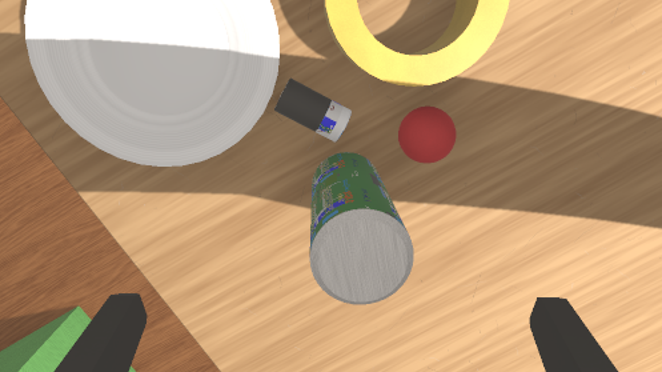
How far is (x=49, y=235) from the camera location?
48.75 inches

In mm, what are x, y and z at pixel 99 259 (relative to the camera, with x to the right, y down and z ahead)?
(-642, 202, 1264)

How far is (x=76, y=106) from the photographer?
317 millimetres

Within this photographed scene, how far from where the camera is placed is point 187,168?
13.61 inches

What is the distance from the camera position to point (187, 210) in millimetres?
355

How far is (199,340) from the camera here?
15.37 inches

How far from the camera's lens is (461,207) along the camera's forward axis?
36.2cm

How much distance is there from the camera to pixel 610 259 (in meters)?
0.381

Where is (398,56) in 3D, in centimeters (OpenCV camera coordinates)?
(4.3, -8.1, 27.9)

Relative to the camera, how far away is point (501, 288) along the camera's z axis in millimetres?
386

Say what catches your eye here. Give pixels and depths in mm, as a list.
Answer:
- battery (313,110): 310 mm
- can (356,232): 221 mm
- ball (426,135): 303 mm
- plate (152,42): 314 mm

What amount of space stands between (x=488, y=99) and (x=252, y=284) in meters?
0.239

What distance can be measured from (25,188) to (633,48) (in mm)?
1351

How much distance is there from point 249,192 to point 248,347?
0.460 ft

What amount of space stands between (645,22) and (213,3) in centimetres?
31.3
